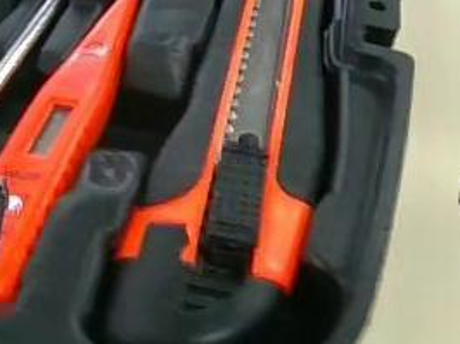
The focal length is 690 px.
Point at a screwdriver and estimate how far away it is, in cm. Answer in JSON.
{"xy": [49, 146], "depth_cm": 15.7}
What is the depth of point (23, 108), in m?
0.182
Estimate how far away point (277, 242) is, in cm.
14.2
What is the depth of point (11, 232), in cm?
13.9
